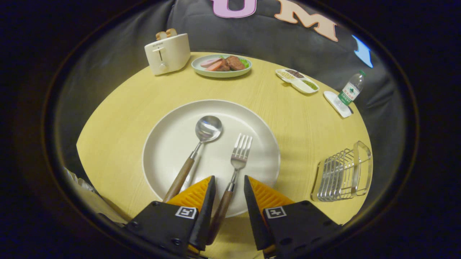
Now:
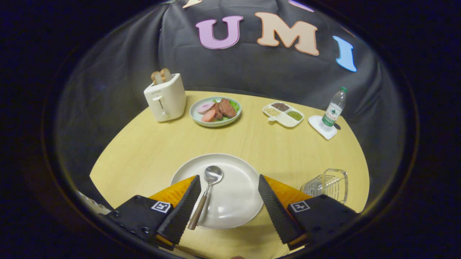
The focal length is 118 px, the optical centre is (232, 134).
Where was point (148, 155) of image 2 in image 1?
[135, 108]
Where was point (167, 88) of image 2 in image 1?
[170, 41]
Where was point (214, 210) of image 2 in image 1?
hidden
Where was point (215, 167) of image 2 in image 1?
[213, 119]
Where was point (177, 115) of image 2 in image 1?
[177, 67]
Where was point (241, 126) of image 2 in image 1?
[250, 81]
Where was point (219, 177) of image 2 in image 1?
[216, 131]
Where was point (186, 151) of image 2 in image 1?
[179, 101]
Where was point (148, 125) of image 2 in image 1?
[144, 80]
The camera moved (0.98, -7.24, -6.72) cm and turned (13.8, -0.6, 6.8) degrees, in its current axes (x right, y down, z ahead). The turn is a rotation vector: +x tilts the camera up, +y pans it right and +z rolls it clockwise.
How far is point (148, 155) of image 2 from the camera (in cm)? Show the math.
In image 1: (135, 108)
Lens distortion: too large to triangulate
Estimated depth ≈ 31.5 cm
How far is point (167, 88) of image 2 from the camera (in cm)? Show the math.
In image 1: (170, 41)
Lens distortion: too large to triangulate
Estimated depth ≈ 34.3 cm
